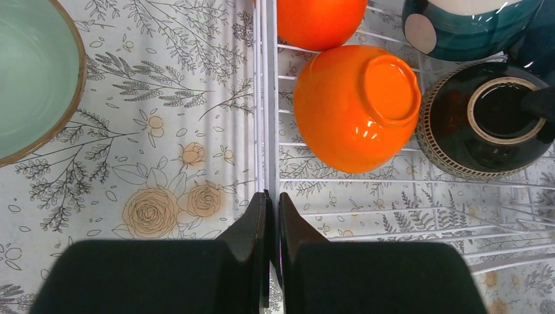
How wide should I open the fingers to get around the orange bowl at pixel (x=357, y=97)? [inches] About 3.9 in, judging by the image.
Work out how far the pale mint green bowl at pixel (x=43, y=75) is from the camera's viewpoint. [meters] About 0.198 m from the camera.
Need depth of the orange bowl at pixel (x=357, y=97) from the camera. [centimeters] I'd say 20.7 cm.
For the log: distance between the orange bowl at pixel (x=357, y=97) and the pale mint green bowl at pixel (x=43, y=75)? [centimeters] Around 22.7 cm, point to point.
